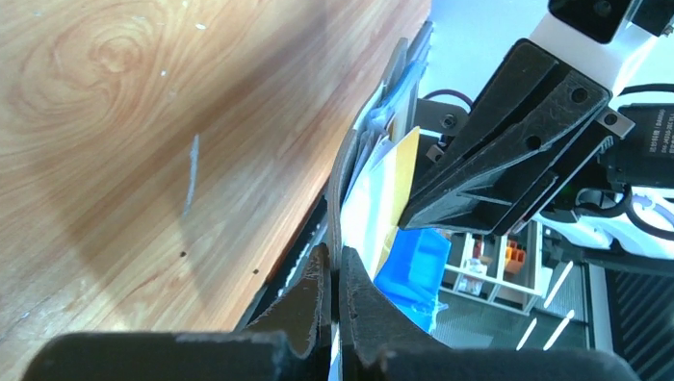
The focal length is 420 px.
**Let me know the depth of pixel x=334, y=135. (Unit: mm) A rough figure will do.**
329 mm

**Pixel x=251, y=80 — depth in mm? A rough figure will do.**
193 mm

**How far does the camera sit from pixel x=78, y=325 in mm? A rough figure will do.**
128 mm

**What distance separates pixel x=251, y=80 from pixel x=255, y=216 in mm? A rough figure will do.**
75 mm

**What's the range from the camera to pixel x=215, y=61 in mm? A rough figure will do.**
163 mm

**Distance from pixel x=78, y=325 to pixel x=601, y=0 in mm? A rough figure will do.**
270 mm

